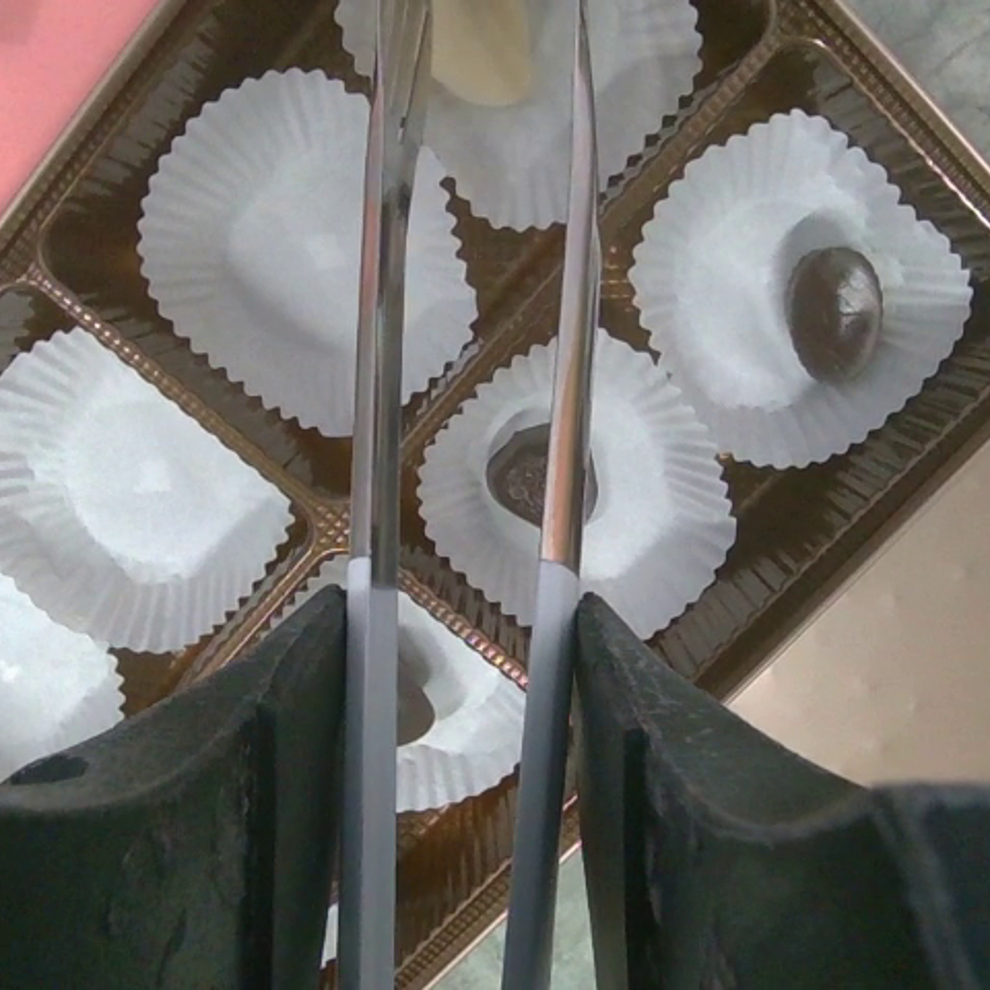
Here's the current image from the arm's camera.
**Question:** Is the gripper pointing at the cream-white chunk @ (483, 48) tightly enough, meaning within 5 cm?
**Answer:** yes

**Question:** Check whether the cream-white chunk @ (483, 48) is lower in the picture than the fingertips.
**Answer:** no

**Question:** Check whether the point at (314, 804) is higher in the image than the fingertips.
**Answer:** no

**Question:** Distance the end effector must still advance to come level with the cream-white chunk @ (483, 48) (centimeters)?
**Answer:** 14.4 cm

